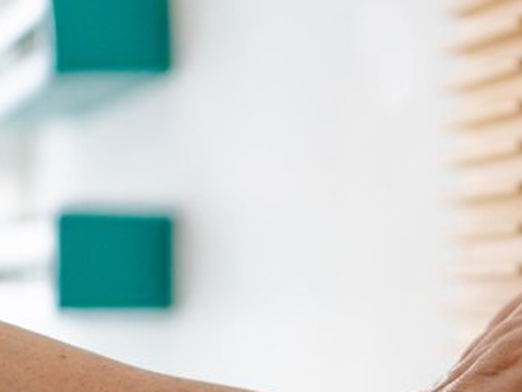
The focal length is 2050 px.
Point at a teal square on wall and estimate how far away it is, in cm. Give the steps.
Position in the image: (114, 261)
Opposite edges: (58, 259), (170, 262)
Size in the image = sqrt((170 - 58)**2 + (262 - 259)**2) = 112 px
Physical size ~ 8.9 cm
Depth = focal length * physical size / size in the image = 2050 * 8.9 / 112 = 162.9 cm
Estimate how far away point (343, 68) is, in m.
1.273
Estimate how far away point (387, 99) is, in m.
1.212
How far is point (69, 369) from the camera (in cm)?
78.9
